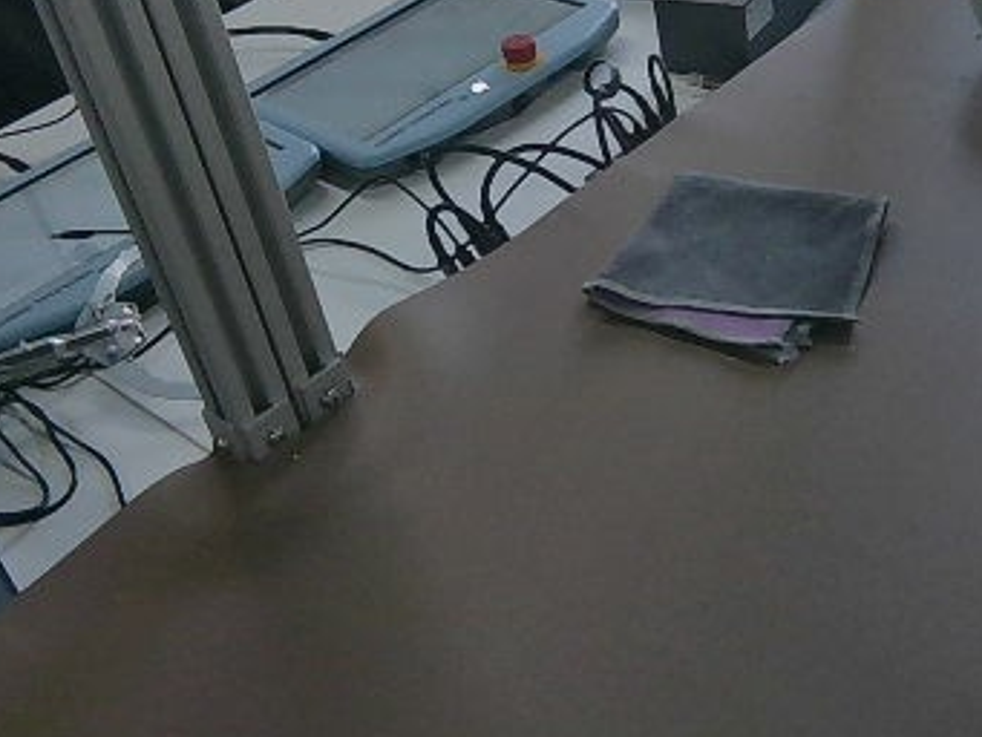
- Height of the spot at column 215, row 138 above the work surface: 0.16 m.
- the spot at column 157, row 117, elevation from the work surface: 0.18 m.
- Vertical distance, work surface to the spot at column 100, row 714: 0.00 m.
